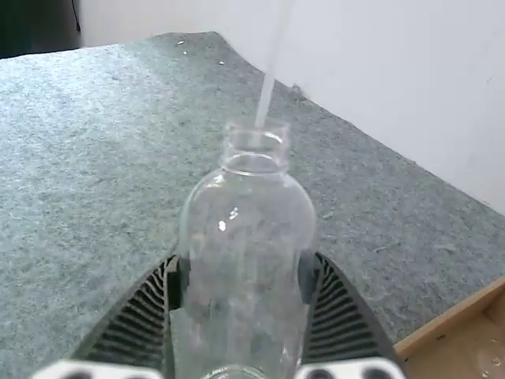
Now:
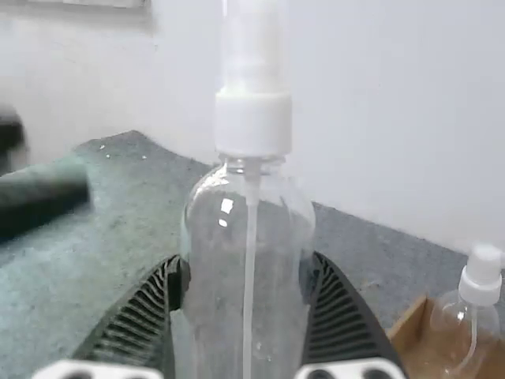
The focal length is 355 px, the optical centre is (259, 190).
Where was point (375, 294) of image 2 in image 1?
[444, 259]
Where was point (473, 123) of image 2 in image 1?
out of view
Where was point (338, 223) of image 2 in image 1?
[415, 178]
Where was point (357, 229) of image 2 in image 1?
[436, 189]
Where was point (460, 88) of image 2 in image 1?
out of view
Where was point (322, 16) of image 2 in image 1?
out of view
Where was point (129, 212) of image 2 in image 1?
[200, 114]
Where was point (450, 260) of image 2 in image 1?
out of view
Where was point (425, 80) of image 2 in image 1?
out of view
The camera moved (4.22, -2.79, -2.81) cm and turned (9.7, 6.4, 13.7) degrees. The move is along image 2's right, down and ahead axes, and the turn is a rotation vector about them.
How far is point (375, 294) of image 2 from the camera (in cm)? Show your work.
In image 1: (444, 259)
Lens distortion: small
Corrected for the turn = (444, 259) rotated by (-9.7, -6.4, -13.7) degrees = (420, 277)
Shift in x = 420 - 375 = 45 px
Pixels from centre = 420 - 259 = 161 px
Depth = (focal length * move right - pixels from centre * move ahead) / shift = (355 * 4.22 - 161 * (-2.81)) / 45 = (1498.1 - (-452.41)) / 45 = 1950.51 / 45 = 43.3 cm
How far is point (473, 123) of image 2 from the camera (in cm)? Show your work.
In image 1: out of view, so can't triangulate
Estimated depth ~ 47.8 cm
